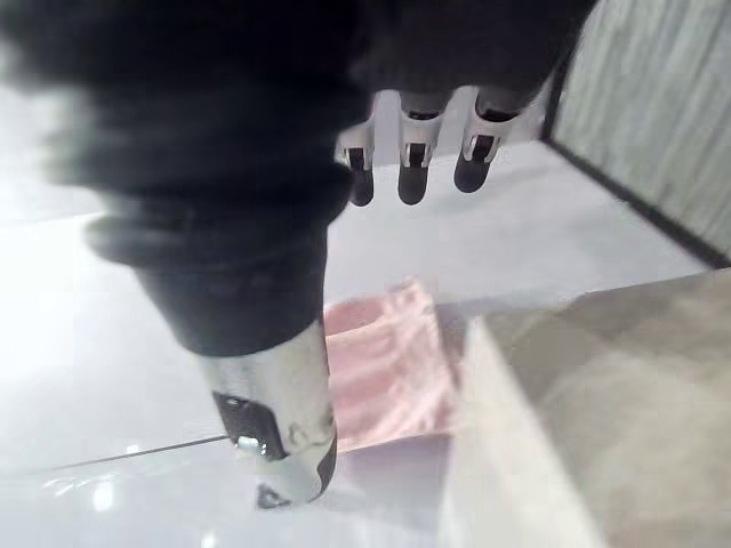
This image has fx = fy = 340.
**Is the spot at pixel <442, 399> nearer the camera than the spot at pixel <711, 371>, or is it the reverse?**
the spot at pixel <711, 371>

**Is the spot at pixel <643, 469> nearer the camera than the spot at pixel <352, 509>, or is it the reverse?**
the spot at pixel <643, 469>

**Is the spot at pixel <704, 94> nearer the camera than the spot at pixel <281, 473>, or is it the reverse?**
the spot at pixel <281, 473>

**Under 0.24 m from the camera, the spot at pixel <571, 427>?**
yes

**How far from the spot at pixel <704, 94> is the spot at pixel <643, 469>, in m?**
1.012 m

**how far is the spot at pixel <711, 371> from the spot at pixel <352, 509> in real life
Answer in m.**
0.518 m

